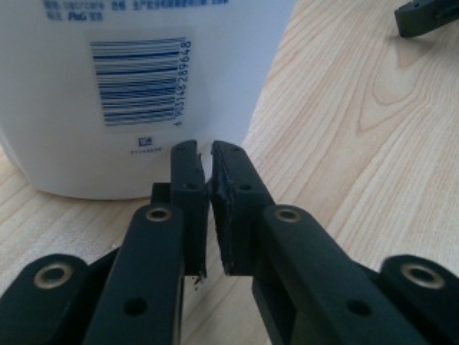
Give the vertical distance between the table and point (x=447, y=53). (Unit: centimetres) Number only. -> 0.0
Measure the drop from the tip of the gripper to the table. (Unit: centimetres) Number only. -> 2.7
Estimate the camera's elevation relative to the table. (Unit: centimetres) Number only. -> 12.3
